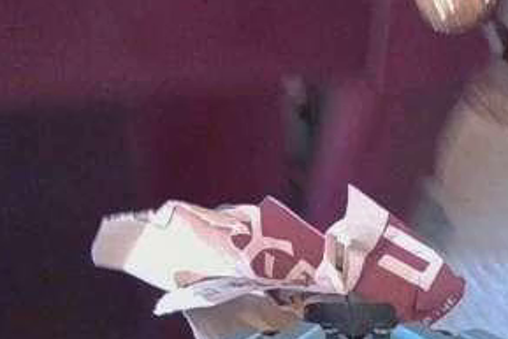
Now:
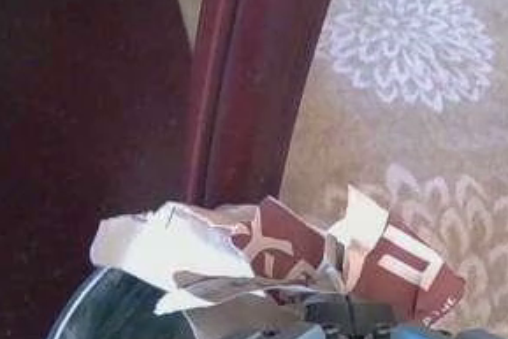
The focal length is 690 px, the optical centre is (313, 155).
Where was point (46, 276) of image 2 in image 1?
out of view
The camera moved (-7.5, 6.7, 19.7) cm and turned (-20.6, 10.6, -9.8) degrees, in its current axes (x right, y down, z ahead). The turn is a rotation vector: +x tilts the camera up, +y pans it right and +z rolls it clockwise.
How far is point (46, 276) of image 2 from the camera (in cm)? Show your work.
In image 1: out of view, so can't triangulate
Depth by eye: about 54.8 cm
